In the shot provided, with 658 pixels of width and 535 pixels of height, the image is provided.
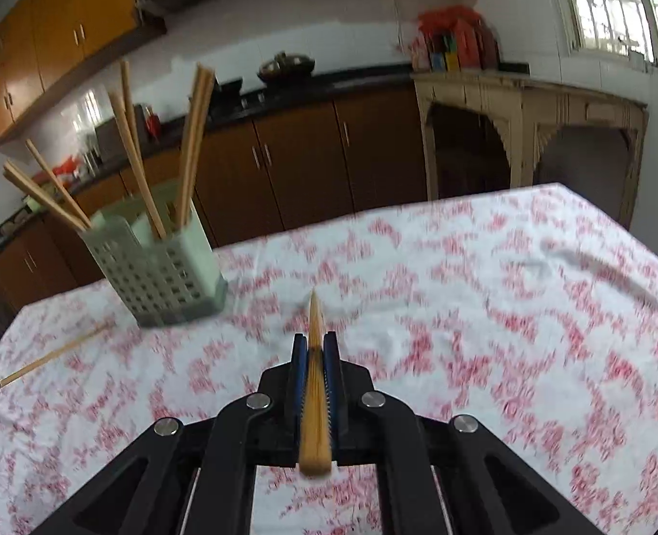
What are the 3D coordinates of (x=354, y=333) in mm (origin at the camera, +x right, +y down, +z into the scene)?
(23, 58, 260)

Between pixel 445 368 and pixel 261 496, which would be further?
pixel 445 368

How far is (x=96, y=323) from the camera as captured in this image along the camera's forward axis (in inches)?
13.22

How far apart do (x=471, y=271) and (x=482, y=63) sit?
1.739 m

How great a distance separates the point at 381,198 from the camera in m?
1.527

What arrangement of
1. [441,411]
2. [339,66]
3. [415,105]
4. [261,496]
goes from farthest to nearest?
1. [339,66]
2. [415,105]
3. [441,411]
4. [261,496]

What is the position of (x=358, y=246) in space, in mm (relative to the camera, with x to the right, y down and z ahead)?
(36, -26, 372)

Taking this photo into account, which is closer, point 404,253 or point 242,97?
point 404,253

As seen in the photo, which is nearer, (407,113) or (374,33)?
(407,113)

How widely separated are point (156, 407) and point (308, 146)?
130.0 cm

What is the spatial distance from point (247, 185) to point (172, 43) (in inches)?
46.35

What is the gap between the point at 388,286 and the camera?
30.2 centimetres

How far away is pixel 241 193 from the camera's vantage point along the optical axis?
140.1 centimetres

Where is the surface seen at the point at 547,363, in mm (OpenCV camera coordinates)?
(179, 77, 186)

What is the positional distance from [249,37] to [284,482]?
79.34 inches

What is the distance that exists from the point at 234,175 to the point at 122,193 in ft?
2.103

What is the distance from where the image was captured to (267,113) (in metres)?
1.196

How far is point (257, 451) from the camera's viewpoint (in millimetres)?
62

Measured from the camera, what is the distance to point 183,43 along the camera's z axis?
4.291 feet

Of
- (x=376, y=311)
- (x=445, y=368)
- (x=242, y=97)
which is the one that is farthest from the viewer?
(x=242, y=97)

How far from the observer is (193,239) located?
0.908 ft

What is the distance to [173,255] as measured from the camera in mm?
263

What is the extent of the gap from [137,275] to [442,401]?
306 mm
